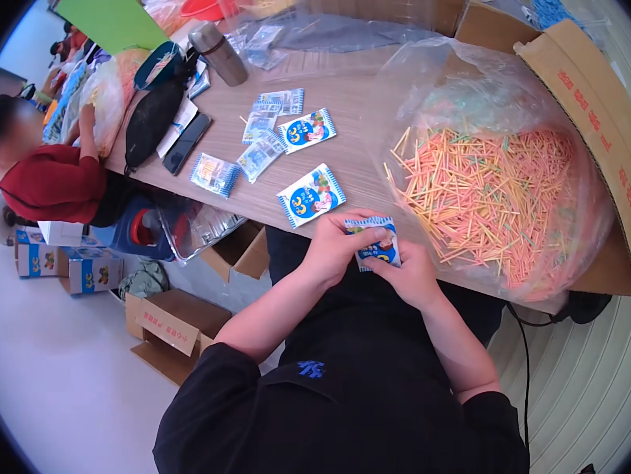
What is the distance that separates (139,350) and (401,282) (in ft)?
4.010

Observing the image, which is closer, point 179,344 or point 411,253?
point 411,253

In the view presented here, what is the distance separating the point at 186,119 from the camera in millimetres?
496

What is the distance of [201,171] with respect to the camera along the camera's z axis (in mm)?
461

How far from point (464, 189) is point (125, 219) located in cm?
108.5

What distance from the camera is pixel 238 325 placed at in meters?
0.350

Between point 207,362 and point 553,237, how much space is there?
64.6 cm

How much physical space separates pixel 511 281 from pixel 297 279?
400mm

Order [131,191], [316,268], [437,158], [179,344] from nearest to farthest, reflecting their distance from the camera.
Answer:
1. [316,268]
2. [437,158]
3. [131,191]
4. [179,344]

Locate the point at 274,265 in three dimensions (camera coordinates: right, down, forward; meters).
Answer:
(-0.091, 0.064, 0.534)

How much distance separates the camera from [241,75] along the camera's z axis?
45.1 centimetres

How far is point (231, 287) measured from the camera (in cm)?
113.7

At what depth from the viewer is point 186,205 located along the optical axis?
91.7 cm

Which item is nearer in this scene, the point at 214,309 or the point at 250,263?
the point at 250,263

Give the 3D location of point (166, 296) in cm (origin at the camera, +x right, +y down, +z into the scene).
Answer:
(-76.1, 30.1, 104.1)

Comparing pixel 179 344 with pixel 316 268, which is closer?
pixel 316 268

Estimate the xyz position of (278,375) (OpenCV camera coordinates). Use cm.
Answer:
(-4.7, 17.0, 26.4)

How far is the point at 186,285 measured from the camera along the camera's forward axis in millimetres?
1196

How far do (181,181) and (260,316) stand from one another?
38.3 cm

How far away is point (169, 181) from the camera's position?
1.678ft

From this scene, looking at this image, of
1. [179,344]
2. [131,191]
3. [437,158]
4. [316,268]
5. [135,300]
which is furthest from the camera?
[135,300]

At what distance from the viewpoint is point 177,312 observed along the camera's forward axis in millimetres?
925

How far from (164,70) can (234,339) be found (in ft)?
2.299
